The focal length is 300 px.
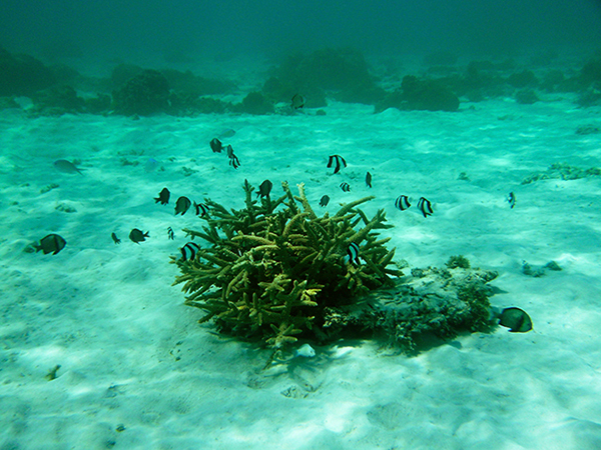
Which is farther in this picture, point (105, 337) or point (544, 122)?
point (544, 122)

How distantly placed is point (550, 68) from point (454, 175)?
28290 mm

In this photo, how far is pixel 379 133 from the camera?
12.9m

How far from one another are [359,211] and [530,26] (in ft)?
284

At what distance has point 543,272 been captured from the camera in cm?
409

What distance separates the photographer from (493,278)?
12.9 feet

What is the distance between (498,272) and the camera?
4.25m

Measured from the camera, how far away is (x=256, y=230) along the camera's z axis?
389 centimetres

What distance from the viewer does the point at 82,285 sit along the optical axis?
178 inches

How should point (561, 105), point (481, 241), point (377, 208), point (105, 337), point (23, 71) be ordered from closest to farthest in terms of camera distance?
1. point (105, 337)
2. point (481, 241)
3. point (377, 208)
4. point (561, 105)
5. point (23, 71)

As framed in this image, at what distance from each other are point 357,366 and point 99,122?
17.2 metres

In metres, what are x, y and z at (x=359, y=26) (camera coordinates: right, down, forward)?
(14.39, -48.84, 73.31)

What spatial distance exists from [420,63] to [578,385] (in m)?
40.4

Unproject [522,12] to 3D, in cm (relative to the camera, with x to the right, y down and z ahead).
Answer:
(5576, -5349, 7500)

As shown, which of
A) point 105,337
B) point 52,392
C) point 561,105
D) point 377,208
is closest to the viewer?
point 52,392

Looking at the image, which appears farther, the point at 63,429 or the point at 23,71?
the point at 23,71

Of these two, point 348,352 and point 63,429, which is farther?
point 348,352

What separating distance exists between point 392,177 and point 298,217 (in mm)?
6200

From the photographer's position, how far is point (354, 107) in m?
18.4

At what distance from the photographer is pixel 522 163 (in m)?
9.18

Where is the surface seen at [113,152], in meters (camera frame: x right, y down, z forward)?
(-7.26, -2.82, 11.60)

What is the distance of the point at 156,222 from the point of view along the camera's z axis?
671 cm

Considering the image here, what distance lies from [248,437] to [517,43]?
2498 inches
